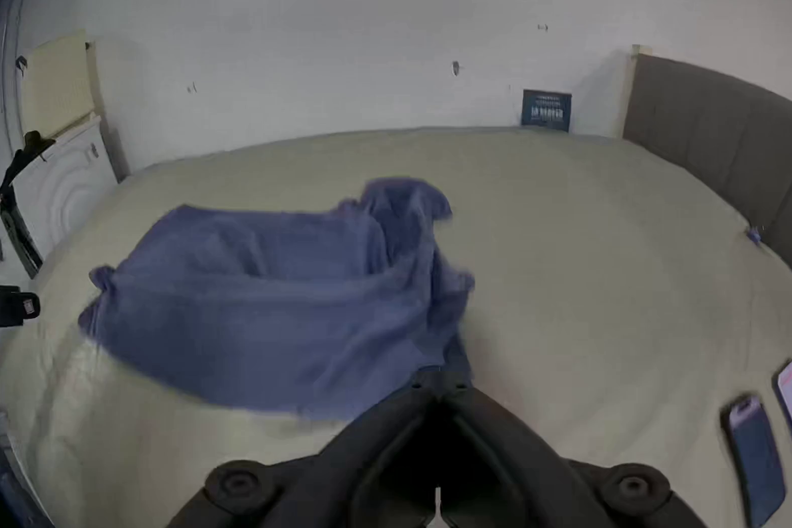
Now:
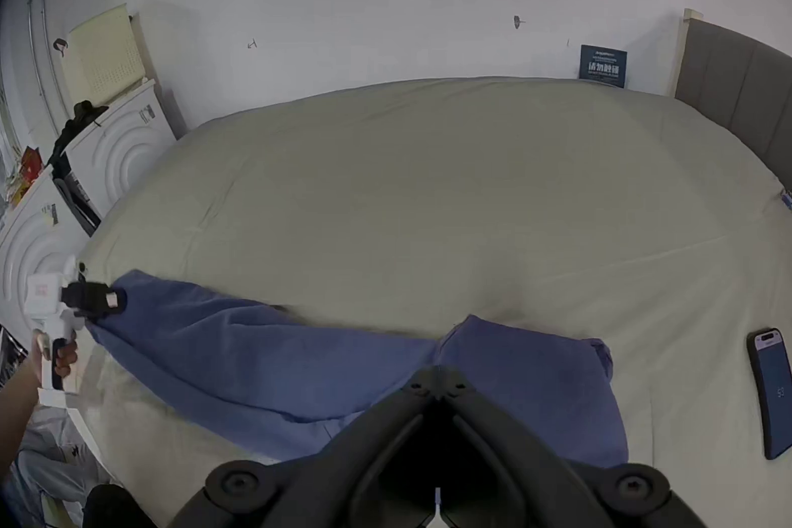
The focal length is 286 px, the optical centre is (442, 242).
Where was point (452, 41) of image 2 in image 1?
[389, 89]
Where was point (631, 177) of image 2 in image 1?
[574, 236]
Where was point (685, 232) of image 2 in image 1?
[641, 299]
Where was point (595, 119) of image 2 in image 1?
[535, 169]
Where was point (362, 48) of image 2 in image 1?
[297, 97]
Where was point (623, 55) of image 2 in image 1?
[567, 97]
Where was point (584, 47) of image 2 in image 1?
[526, 92]
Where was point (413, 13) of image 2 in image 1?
[350, 60]
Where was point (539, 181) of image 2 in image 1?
[461, 251]
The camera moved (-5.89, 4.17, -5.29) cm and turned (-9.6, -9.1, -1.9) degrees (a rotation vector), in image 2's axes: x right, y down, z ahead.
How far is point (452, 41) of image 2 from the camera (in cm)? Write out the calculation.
Same point in image 1: (389, 89)
Lens distortion: too large to triangulate
Depth by eye ≈ 78.3 cm
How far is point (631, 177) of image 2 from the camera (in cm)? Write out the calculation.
Same point in image 1: (574, 236)
Lens distortion: too large to triangulate
Depth by eye ≈ 37.2 cm
